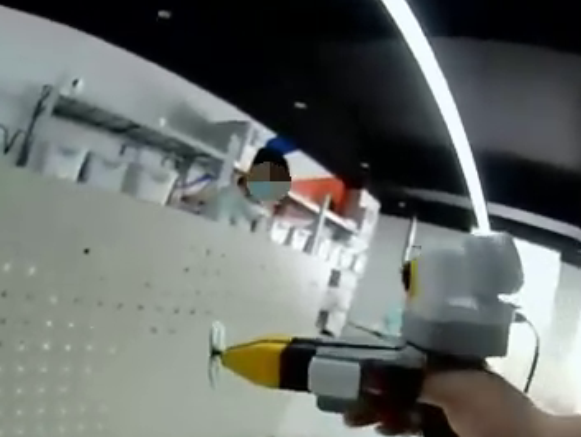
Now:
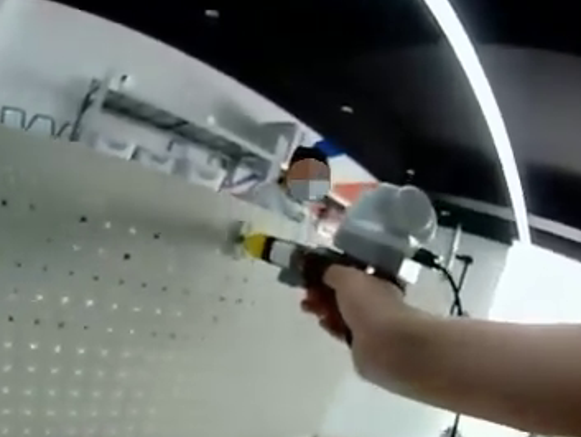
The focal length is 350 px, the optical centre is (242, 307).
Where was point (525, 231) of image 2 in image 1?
[484, 219]
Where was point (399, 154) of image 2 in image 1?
[353, 148]
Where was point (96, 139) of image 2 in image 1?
[48, 147]
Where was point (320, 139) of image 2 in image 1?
[273, 136]
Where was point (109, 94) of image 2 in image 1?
[60, 100]
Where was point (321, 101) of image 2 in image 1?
[275, 98]
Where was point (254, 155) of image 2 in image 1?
[207, 156]
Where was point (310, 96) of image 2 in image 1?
[262, 94]
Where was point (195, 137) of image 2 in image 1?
[147, 140]
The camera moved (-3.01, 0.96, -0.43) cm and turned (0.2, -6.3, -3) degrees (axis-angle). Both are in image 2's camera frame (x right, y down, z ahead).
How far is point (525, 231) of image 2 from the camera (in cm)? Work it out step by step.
In image 1: (484, 219)
Lens distortion: too large to triangulate
Depth by eye ≈ 379.9 cm
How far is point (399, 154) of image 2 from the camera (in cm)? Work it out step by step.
In image 1: (353, 148)
Lens distortion: too large to triangulate
Depth by eye ≈ 352.5 cm
